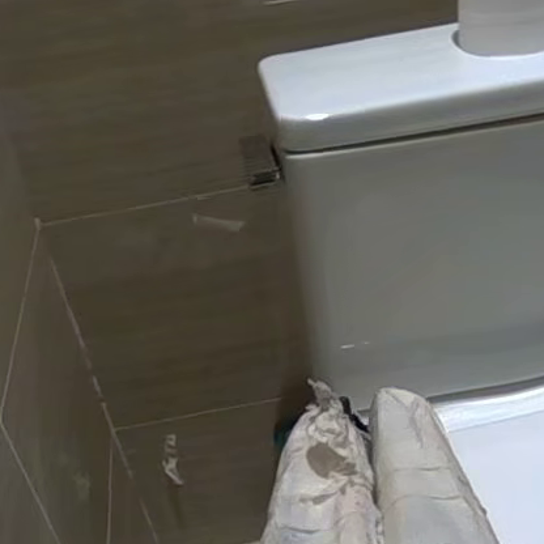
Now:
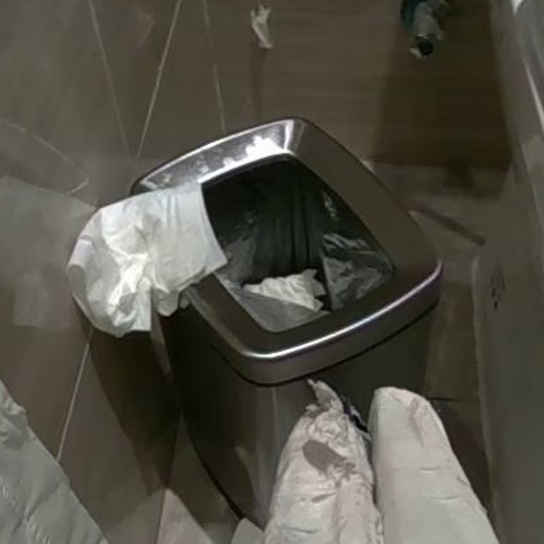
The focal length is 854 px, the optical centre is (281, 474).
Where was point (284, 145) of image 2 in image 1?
out of view
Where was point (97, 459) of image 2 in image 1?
out of view
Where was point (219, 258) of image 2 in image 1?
out of view
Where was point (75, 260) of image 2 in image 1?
out of view
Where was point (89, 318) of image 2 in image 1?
out of view
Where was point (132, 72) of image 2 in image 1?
out of view
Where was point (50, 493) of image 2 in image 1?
out of view
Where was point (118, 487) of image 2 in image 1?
out of view
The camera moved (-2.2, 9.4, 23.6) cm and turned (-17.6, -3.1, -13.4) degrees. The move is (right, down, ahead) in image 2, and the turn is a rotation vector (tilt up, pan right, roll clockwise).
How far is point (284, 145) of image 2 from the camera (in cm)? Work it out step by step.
In image 1: out of view, so can't triangulate
Depth ~ 67.8 cm
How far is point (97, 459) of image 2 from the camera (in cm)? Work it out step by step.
In image 1: out of view, so can't triangulate
Depth ~ 63.7 cm
